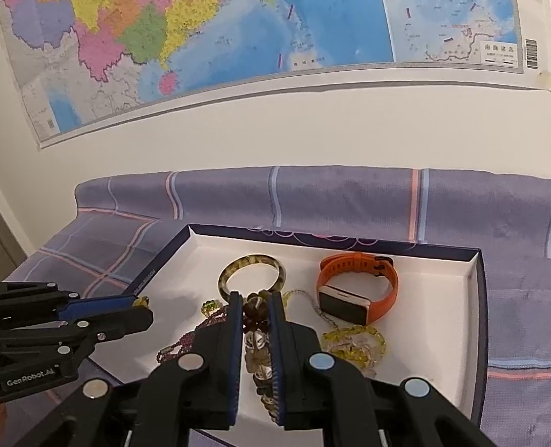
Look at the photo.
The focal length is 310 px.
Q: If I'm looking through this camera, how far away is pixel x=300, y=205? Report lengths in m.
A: Approximately 0.367 m
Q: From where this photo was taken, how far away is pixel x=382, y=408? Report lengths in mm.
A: Approximately 65 mm
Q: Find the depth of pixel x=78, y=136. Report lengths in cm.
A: Approximately 51.5 cm
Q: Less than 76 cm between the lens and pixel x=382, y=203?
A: Yes
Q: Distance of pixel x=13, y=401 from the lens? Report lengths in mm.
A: Approximately 193 mm
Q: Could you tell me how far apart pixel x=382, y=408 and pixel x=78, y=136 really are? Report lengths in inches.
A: Approximately 25.8 in
